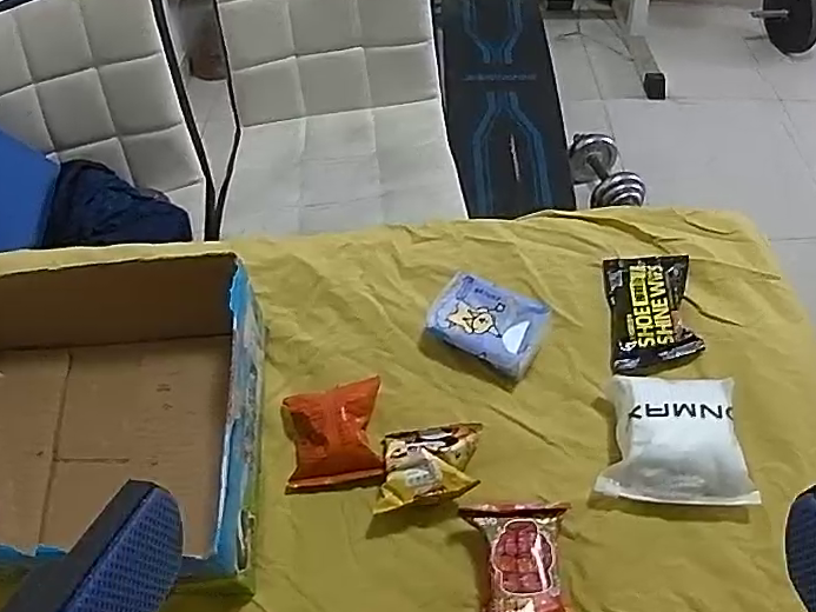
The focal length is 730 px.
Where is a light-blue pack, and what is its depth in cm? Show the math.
Pixel: (486, 324)
Edges: (438, 298), (538, 348)
Size in the image = sqrt((538 - 438)^2 + (348 - 298)^2) = 112 px
Actual size: about 9.8 cm
Depth = focal length * actual size / size in the image = 730 * 9.8 / 112 = 63.9 cm
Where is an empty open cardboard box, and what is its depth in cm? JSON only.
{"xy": [78, 412], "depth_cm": 57.3}
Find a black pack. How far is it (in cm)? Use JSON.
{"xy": [649, 312], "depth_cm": 64.2}
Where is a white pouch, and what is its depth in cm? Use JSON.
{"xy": [678, 441], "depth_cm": 52.4}
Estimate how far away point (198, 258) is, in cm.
55.4
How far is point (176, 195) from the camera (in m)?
1.192
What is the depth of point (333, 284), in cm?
66.5
